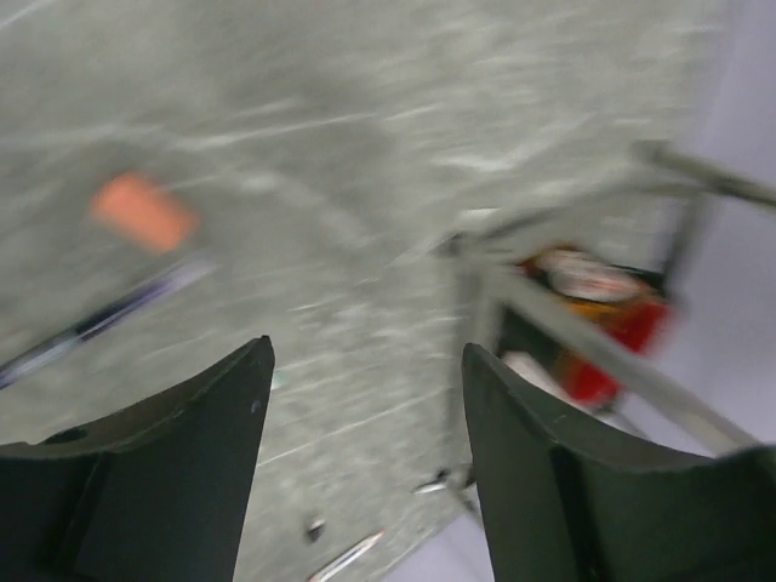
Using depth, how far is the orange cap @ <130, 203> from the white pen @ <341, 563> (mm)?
Around 554 mm.
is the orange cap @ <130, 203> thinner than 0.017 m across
No.
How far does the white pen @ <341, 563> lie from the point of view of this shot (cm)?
Around 60.9 cm.
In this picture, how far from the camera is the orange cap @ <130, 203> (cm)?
Around 22.0 cm.
